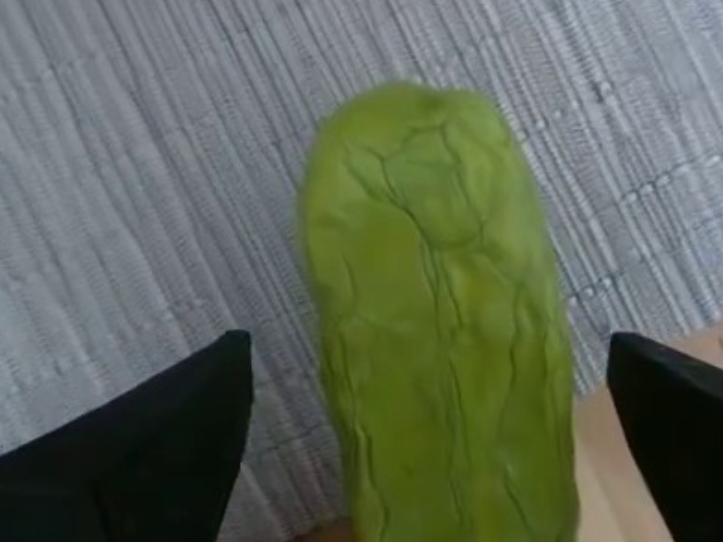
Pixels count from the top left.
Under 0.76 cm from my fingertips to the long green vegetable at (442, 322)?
No.
